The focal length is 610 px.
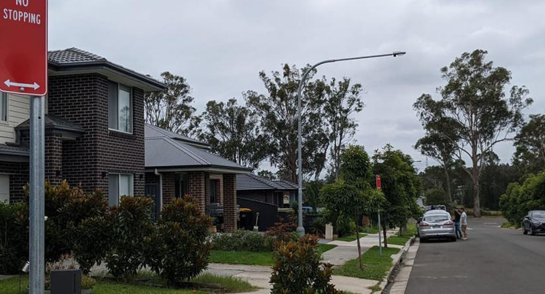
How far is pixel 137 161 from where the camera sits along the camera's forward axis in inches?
756

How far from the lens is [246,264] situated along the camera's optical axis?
16.8 metres

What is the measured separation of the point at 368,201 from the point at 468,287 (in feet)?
11.6

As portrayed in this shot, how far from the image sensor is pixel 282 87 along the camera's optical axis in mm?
51745

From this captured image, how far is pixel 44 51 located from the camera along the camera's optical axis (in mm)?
4271

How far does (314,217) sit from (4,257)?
776 inches

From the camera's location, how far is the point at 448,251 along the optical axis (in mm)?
24271

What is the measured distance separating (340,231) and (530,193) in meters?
19.6

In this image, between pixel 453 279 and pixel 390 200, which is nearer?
pixel 453 279

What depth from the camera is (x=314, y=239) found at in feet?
29.6

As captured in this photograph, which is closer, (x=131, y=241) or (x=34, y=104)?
(x=34, y=104)

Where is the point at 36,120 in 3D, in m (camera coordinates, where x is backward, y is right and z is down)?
(-4.23, -1.64, -0.19)

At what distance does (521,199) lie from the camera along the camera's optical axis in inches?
1724

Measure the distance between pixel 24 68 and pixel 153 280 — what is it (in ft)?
28.5

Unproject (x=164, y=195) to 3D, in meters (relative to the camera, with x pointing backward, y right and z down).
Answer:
(-24.93, -4.41, 1.97)

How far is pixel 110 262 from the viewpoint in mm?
11496

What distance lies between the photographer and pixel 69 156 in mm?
17090

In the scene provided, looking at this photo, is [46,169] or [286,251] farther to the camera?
[46,169]

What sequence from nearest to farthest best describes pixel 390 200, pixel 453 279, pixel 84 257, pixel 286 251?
1. pixel 286 251
2. pixel 84 257
3. pixel 453 279
4. pixel 390 200

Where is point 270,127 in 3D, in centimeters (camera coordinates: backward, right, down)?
(-5445, -21, -178)

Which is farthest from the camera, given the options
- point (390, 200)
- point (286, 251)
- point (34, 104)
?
point (390, 200)

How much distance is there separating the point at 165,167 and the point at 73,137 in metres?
7.67

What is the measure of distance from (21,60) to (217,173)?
2275cm
